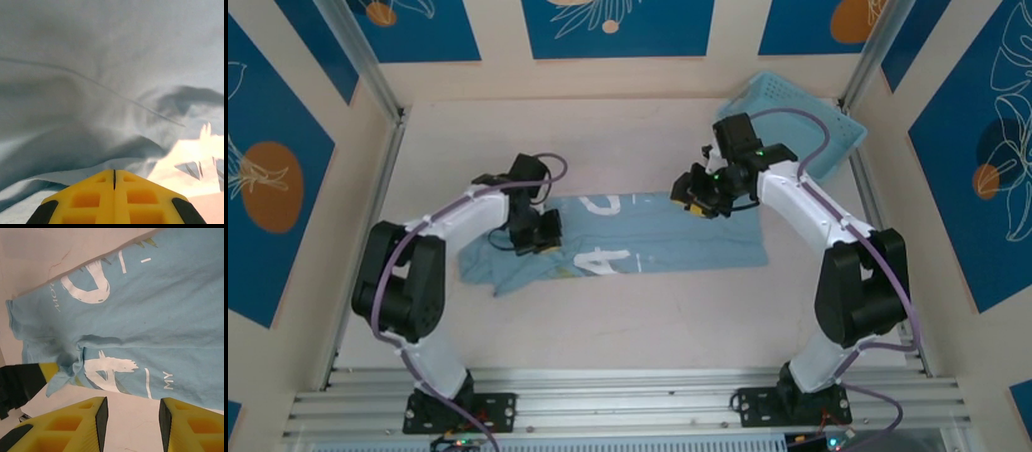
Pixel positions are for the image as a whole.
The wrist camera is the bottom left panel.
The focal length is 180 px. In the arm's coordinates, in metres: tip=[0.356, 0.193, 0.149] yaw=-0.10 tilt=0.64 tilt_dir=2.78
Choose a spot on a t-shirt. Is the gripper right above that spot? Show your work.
T-shirt: pixel (192, 321)
Where the gripper would land: (205, 341)
Gap right in the image ≈ -0.015 m
Gap up in the image ≈ 0.020 m
Image right, in the arm's axes = (cos(yaw), sin(yaw)) = (cos(-0.10), sin(-0.10)) = (0.995, -0.100)
Image up, in the arm's axes = (-sin(yaw), cos(yaw)) = (0.100, 0.995)
Move = gap right × image right + gap up × image up = -0.015 × (0.995, -0.100) + 0.020 × (0.100, 0.995) = (-0.013, 0.021) m
Target = tip + move = (0.356, 0.193) + (-0.013, 0.021) = (0.343, 0.214) m
Distance to move = √((-0.013)² + 0.021²) = 0.025 m
Lined up (within 0.02 m)? 0.025 ≥ 0.02, so no
